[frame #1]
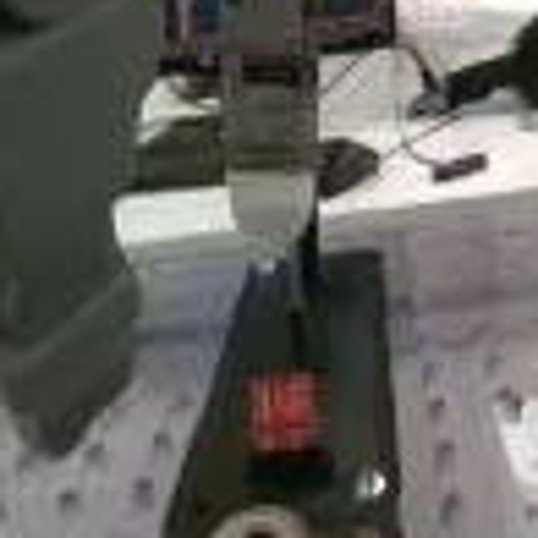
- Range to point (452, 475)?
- Point (452, 475) has a depth from the camera of 23.1 cm.
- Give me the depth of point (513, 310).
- Point (513, 310) lies at roughly 32.2 cm from the camera.
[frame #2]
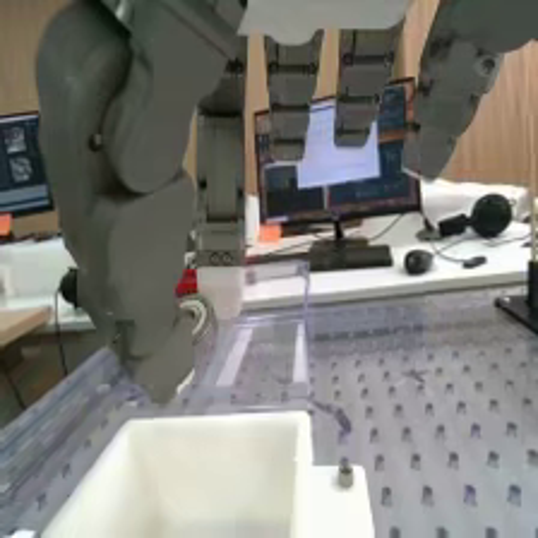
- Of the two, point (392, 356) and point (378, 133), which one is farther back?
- Comparing point (378, 133) and point (392, 356), the more distant object is point (378, 133).
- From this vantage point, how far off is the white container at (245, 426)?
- By my estimate, the white container at (245, 426) is 17.9 cm from the camera.
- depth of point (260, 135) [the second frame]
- Measured from the camera, point (260, 135) is 115.1 cm away.
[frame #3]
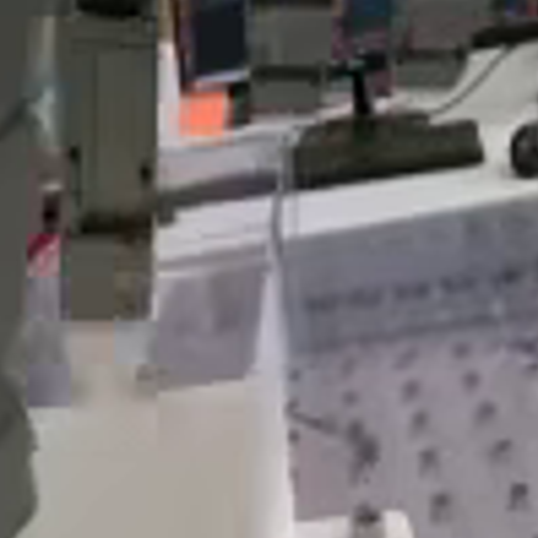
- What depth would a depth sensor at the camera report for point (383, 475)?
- The scene depth at point (383, 475) is 25.4 cm.
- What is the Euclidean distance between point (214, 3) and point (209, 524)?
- Between point (214, 3) and point (209, 524), the distance is 100.2 cm.
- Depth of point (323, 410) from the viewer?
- Point (323, 410) has a depth from the camera of 30.1 cm.
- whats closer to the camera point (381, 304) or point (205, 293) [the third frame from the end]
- Checking point (381, 304) against point (205, 293), the one with less depth is point (381, 304).
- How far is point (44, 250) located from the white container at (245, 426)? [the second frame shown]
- Between point (44, 250) and the white container at (245, 426), the distance is 124.0 cm.
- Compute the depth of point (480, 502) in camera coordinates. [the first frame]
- Relative to the camera, point (480, 502) sits at a depth of 21.8 cm.
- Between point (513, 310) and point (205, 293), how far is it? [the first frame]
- The segment joining point (205, 293) and point (513, 310) has a length of 15.9 cm.
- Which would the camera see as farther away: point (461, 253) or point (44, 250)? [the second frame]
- Of the two, point (461, 253) and point (44, 250), the farther is point (44, 250).
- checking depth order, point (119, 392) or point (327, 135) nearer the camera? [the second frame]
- Of point (327, 135) and point (119, 392), the one nearer the lens is point (119, 392).
